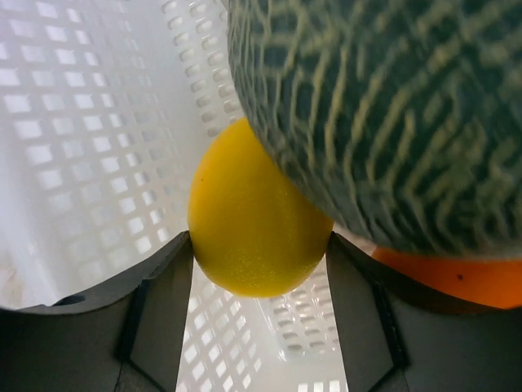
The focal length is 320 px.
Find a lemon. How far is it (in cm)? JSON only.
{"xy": [259, 237], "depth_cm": 12.2}
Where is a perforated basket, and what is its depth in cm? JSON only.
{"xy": [118, 94], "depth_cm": 17.5}
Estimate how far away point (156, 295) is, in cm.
9.5
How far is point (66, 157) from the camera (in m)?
0.135
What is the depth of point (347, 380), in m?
0.116
